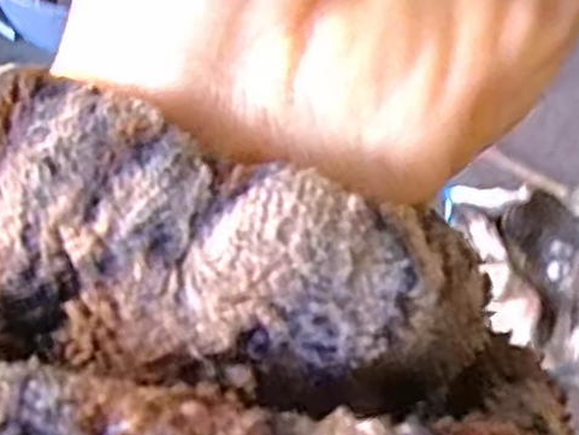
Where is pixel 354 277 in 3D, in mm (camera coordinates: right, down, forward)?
(7, 6, 87)

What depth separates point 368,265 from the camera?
3.50 inches

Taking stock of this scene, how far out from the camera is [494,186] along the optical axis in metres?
0.933

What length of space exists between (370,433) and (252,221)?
0.024 meters

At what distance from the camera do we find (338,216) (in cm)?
8.8

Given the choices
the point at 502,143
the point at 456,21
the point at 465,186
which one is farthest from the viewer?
the point at 502,143

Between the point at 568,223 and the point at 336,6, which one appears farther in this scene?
the point at 568,223

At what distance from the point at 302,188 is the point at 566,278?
33.73 inches

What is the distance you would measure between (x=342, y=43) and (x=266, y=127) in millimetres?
14

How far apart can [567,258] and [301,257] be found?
0.882 metres

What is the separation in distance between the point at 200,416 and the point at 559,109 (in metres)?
1.047

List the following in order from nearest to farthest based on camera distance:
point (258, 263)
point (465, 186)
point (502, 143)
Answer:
point (258, 263)
point (465, 186)
point (502, 143)

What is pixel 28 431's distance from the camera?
0.070 metres

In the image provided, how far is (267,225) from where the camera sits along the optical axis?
85mm

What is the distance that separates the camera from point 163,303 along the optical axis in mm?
83

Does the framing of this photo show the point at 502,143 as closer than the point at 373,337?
No

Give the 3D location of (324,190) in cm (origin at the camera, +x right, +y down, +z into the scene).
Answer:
(0.4, -0.3, 8.9)

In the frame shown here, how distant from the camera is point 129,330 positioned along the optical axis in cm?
8.4

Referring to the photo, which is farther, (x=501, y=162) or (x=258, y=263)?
(x=501, y=162)

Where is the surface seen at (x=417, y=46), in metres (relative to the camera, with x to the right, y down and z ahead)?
(0.016, -0.021, 0.100)

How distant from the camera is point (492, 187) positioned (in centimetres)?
93.3

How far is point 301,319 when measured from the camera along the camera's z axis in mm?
84
